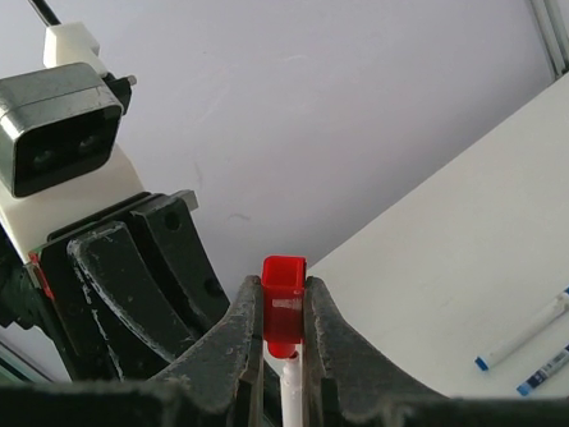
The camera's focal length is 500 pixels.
Q1. So how far away from us is point column 469, row 184 in this picture? In centimeters, please. Leave out the unit.
A1. 73.3

Q2. From where this photo was taken, how far away is point column 215, row 79? In centimeters, please. Leave out the unit.
A2. 73.8

Q3. Of point column 509, row 281 and point column 55, row 308, which one is farther from the camera?
A3. point column 509, row 281

Q4. How far does point column 435, row 379 sit from point column 404, row 19? In centimeters, please. Leave out the unit.
A4. 54.8

Q5. Between point column 55, row 308 and point column 440, row 288, what's the distance? In centimeters, please. Leave out the unit.
A5. 50.1

Q6. Taking depth into account, what's the distance between point column 469, row 184 and point column 509, row 281? In centimeters, please. Leave out the unit.
A6. 21.8

Q7. In this picture, how far from the camera is point column 435, row 379? In centimeters, please. Leave out the unit.
A7. 50.8

Q8. Assess if point column 404, row 19 is at a larger distance from the camera than point column 440, row 288.
A8. yes

